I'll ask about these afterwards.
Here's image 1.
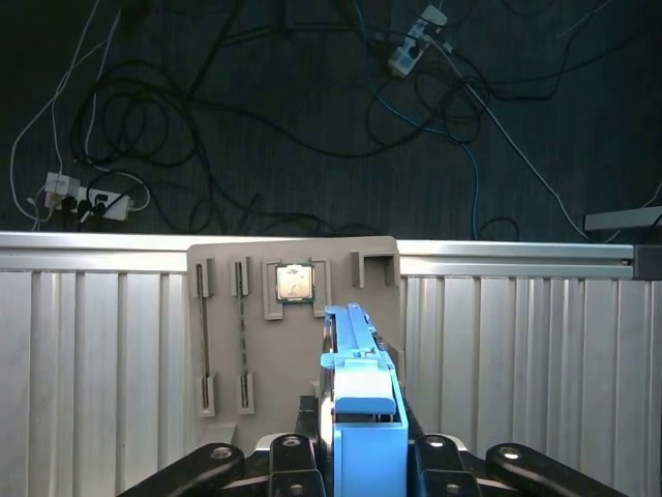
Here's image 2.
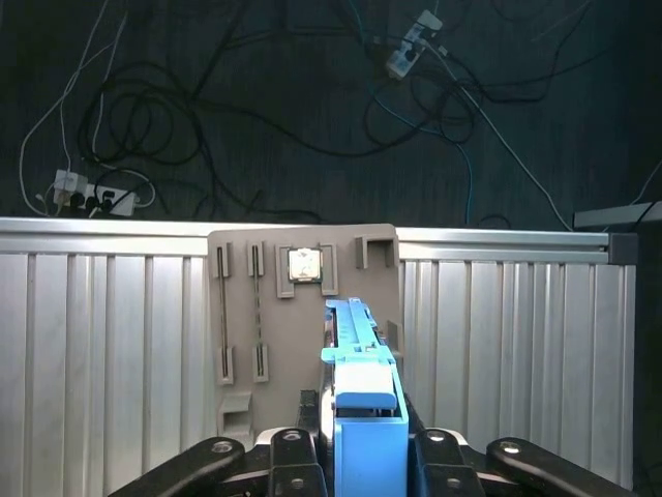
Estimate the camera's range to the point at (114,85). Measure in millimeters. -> About 1185 mm
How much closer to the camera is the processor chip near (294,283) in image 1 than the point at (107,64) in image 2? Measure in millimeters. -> 793 mm
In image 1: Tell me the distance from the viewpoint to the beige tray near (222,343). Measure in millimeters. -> About 392 mm
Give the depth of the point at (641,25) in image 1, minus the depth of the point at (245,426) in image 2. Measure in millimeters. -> 826 mm
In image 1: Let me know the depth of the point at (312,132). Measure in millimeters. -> About 1194 mm
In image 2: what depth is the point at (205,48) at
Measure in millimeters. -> About 1204 mm
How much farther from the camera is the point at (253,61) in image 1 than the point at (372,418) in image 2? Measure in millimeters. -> 1058 mm
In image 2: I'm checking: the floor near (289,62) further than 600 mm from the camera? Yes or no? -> Yes
